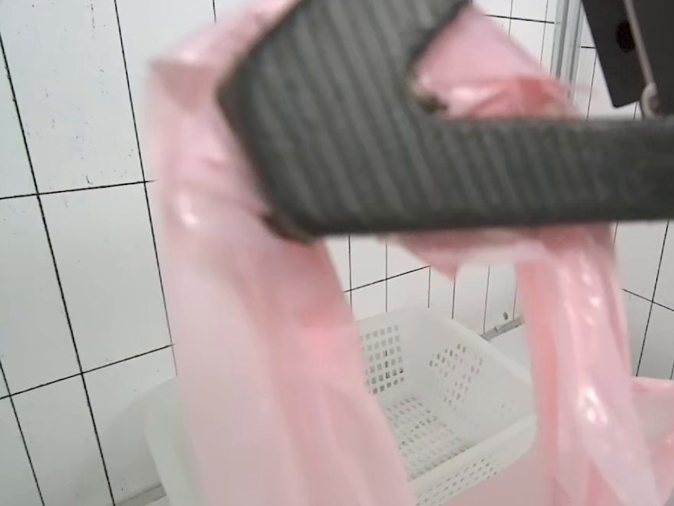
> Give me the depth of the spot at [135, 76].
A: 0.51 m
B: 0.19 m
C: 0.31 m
A
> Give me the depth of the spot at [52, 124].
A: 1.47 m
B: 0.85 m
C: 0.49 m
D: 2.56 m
C
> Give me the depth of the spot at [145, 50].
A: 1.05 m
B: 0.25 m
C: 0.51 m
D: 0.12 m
C
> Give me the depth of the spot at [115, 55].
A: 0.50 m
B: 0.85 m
A
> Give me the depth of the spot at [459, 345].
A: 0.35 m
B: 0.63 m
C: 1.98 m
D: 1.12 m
B
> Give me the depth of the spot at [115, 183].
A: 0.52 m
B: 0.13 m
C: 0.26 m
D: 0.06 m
A
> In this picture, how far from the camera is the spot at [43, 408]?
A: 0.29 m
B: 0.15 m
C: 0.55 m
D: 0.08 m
C
